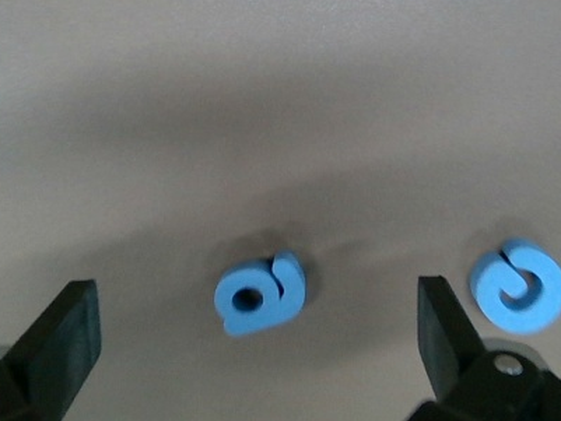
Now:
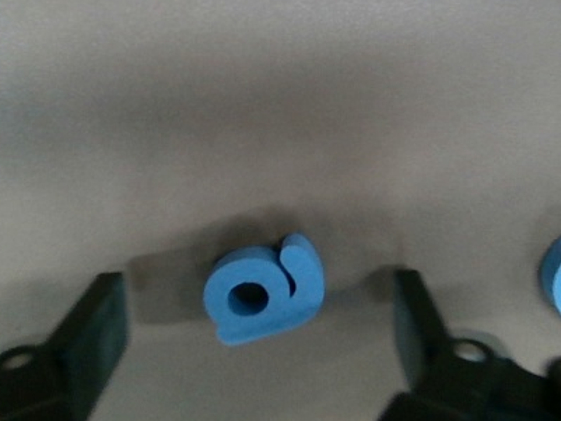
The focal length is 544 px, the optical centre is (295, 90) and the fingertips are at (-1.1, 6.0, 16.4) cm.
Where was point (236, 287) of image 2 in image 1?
[239, 291]
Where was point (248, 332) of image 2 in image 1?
[248, 325]
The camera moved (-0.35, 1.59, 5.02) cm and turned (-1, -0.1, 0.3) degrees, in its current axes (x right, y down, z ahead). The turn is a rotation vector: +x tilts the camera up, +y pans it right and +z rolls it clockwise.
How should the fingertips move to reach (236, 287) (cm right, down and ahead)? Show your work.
Match in image 1: (239, 291)
Lens distortion: small
Corrected for the turn = (239, 291) rotated by (1, 0.1, -0.3) degrees = (241, 281)
Parallax in y = 281 - 287 = -6 px, too small to triangulate
Depth: about 14.9 cm
Right of the camera = (x - centre x) * depth / focal length = (236 - 295) * 14.9 / 544 = -1.6 cm
Down from the camera = (y - centre y) * depth / focal length = (287 - 90) * 14.9 / 544 = 5.4 cm
Offset = (right, down, depth) - fingertips = (-1.6, 5.4, 14.9) - (-1.1, 6.0, 16.4) = (-0.5, -0.6, -1.5) cm
Would the fingertips close on that exact spot? yes
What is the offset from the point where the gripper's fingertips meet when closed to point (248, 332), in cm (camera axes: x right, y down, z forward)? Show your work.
Match in image 1: (248, 325)
Lens distortion: small
Corrected for the turn = (248, 325) rotated by (1, 0.1, -0.3) degrees = (250, 314)
Parallax in y = 314 - 332 = -18 px
Pixels from centre = 314 - 90 = 224 px
Depth = (focal length * move down - pixels from centre * move ahead) / parallax = (544 * 1.59 - 224 * 5.02) / (-18) = (864.96 - 1124.48) / (-18) = -259.52 / (-18) = 14.4 cm
Right of the camera = (x - centre x) * depth / focal length = (248 - 295) * 14.4 / 544 = -1.2 cm
Down from the camera = (y - centre y) * depth / focal length = (332 - 90) * 14.4 / 544 = 6.4 cm
Offset = (right, down, depth) - fingertips = (-1.2, 6.4, 14.4) - (-1.1, 6.0, 16.4) = (-0.1, 0.4, -2.0) cm
Would the fingertips close on that exact spot? yes
